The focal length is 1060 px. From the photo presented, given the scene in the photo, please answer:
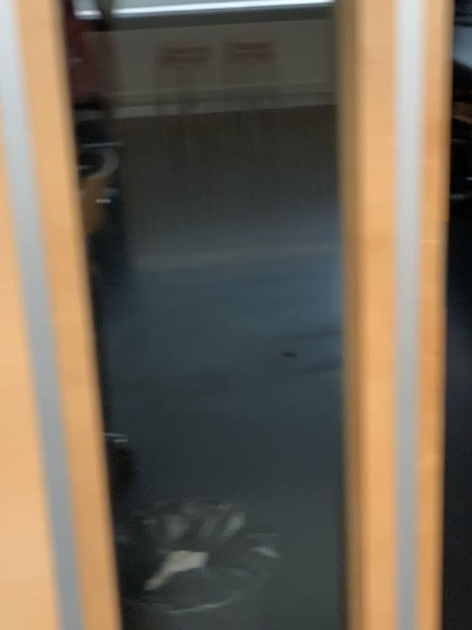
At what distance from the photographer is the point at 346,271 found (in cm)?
165

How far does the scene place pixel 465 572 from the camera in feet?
8.43

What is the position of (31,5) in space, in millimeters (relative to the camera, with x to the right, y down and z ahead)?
(-269, -406, 1380)

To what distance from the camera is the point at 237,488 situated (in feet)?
9.72

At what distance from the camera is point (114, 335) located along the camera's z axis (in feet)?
13.0

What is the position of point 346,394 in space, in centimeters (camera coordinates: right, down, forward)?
(18, 13, 170)

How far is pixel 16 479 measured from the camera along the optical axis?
164cm

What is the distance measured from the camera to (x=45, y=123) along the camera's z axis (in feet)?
4.79

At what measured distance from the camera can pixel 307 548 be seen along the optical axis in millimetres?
2658

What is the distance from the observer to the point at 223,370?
364 centimetres

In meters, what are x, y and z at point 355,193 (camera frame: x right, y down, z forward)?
(0.18, -0.18, 1.57)

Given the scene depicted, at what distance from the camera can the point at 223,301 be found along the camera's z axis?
417 centimetres
